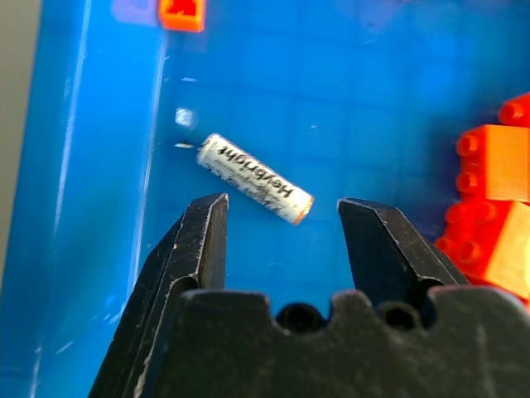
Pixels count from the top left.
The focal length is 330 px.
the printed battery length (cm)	5.2
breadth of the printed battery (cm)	1.5
